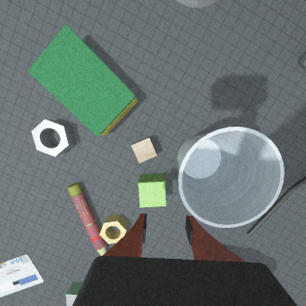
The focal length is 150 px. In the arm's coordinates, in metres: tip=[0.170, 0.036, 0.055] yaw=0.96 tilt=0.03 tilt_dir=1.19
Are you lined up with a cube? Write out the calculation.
Cube: pixel (152, 190)
Where the gripper would land: (161, 187)
Error right in the picture ≈ -0.010 m
Error up in the picture ≈ -0.003 m
Picture right, in the arm's axes = (cos(yaw), sin(yaw)) = (cos(0.96), sin(0.96)) = (0.574, 0.819)
Picture up, in the arm's axes = (-sin(yaw), cos(yaw)) = (-0.819, 0.574)
Move = error right · picture right + error up · picture up = -0.010 · (0.574, 0.819) + (-0.003) · (-0.819, 0.574) = (-0.003, -0.010) m
New position = tip + move = (0.170, 0.036) + (-0.003, -0.010) = (0.167, 0.026) m
Length of the move = √((-0.003)² + (-0.010)²) = 0.010 m
Lined up (within 0.02 m)? 0.010 < 0.02, so yes
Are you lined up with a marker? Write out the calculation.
Marker: pixel (87, 217)
Where the gripper would land: (161, 187)
Error right in the picture ≈ -0.096 m
Error up in the picture ≈ -0.051 m
Picture right, in the arm's axes = (cos(yaw), sin(yaw)) = (cos(0.96), sin(0.96)) = (0.574, 0.819)
Picture up, in the arm's axes = (-sin(yaw), cos(yaw)) = (-0.819, 0.574)
Move = error right · picture right + error up · picture up = -0.096 · (0.574, 0.819) + (-0.051) · (-0.819, 0.574) = (-0.013, -0.108) m
New position = tip + move = (0.170, 0.036) + (-0.013, -0.108) = (0.157, -0.072) m
Length of the move = √((-0.013)² + (-0.108)²) = 0.109 m
Lined up (within 0.02 m)? 0.109 ≥ 0.02, so no
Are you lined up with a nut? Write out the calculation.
Nut: pixel (111, 233)
Where the gripper would land: (161, 187)
Error right in the picture ≈ -0.066 m
Error up in the picture ≈ -0.083 m
Picture right, in the arm's axes = (cos(yaw), sin(yaw)) = (cos(0.96), sin(0.96)) = (0.574, 0.819)
Picture up, in the arm's axes = (-sin(yaw), cos(yaw)) = (-0.819, 0.574)
Move = error right · picture right + error up · picture up = -0.066 · (0.574, 0.819) + (-0.083) · (-0.819, 0.574) = (0.030, -0.102) m
New position = tip + move = (0.170, 0.036) + (0.030, -0.102) = (0.200, -0.066) m
Length of the move = √(0.030² + (-0.102)²) = 0.106 m
Lined up (within 0.02 m)? 0.106 ≥ 0.02, so no
